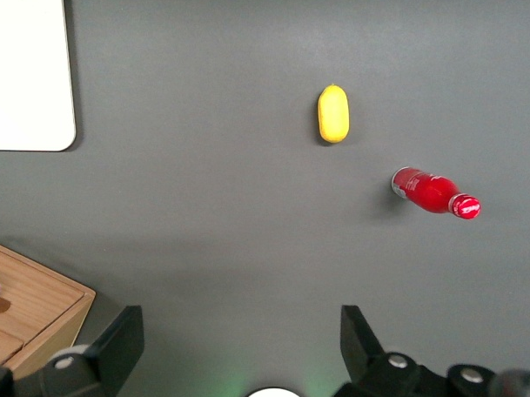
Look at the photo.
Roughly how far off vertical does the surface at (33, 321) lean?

~2 degrees

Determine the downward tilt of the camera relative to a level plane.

~78 degrees

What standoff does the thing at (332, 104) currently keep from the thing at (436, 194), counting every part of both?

~113 mm

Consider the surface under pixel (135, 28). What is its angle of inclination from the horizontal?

~0 degrees

